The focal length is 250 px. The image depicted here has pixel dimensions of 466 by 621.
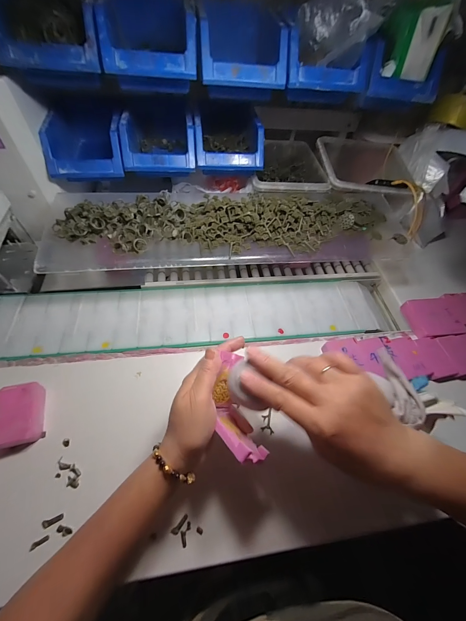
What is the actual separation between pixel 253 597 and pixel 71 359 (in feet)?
1.247

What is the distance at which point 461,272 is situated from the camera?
2.265ft

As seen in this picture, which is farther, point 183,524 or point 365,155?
point 365,155

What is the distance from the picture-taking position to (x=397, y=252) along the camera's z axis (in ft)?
1.727

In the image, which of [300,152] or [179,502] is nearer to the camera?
[179,502]

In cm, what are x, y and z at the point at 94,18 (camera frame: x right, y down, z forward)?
(-17.4, -36.6, 31.8)

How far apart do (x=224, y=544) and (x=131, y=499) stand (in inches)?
5.28

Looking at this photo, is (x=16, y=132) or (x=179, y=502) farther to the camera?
(x=16, y=132)

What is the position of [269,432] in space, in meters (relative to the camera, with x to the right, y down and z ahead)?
(0.052, 0.171, 0.354)

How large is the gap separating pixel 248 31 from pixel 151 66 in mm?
455

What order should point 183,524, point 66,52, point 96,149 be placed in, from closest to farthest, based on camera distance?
point 183,524 → point 66,52 → point 96,149

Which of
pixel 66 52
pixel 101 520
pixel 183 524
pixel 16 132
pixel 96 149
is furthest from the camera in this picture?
pixel 96 149

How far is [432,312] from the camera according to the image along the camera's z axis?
47.4cm

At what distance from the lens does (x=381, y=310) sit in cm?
51.2

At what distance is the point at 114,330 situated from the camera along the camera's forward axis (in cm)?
41.3

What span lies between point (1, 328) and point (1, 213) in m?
0.186

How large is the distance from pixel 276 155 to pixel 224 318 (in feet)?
1.433

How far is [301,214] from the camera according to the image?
42.4 cm

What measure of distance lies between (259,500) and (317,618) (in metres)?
0.109

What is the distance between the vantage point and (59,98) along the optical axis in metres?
0.439

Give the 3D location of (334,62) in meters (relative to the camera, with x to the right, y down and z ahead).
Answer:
(0.151, -0.369, 0.377)

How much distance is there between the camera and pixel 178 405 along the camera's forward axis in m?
0.256

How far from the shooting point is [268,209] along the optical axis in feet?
1.361
